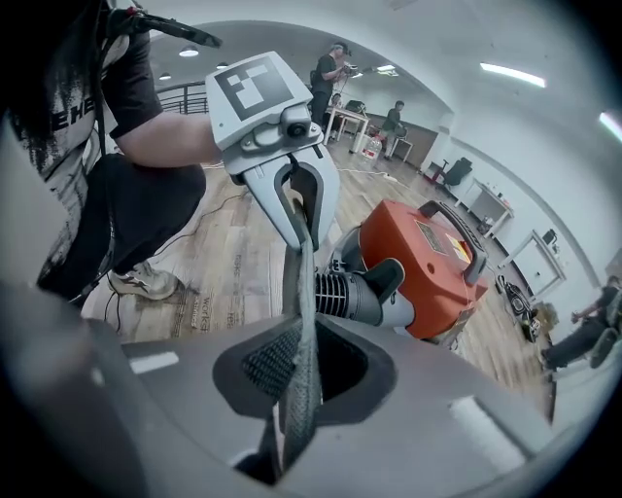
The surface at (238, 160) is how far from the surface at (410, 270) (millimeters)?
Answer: About 216 millimeters.
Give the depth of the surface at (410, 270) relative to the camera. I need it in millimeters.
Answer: About 143 millimeters.
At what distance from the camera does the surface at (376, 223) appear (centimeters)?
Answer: About 20.2 centimeters.
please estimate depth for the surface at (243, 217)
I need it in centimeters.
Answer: About 76.6 centimeters.
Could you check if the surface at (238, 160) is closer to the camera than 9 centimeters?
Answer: No.
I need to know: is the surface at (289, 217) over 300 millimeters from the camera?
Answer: No.
